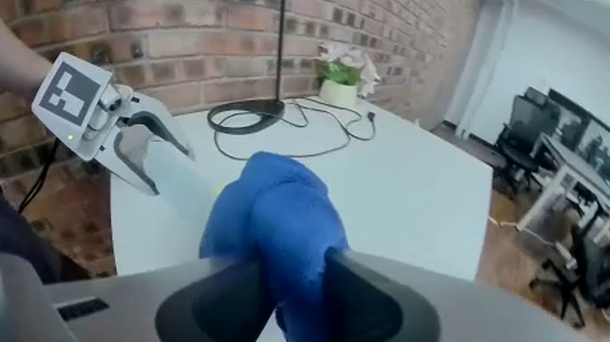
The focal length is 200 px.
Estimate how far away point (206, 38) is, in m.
0.401
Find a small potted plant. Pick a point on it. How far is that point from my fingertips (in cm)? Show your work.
Where the fingertips would meet: pixel (290, 238), depth: about 10.7 cm
Small potted plant: pixel (348, 75), depth: about 61.8 cm
Ahead = object depth - fingertip depth = 61.8 - 10.7 = 51.1 cm
Right of the fingertips: about 15.3 cm
Down from the fingertips: about -27.1 cm
Straight-line distance = sqrt(ahead^2 + right^2 + down^2) = sqrt(51.1^2 + 15.3^2 + (-27.1)^2) = 59.8 cm
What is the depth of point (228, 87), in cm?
50.0
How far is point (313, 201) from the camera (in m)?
0.102
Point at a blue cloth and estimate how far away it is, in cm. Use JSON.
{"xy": [273, 218], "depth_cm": 9.4}
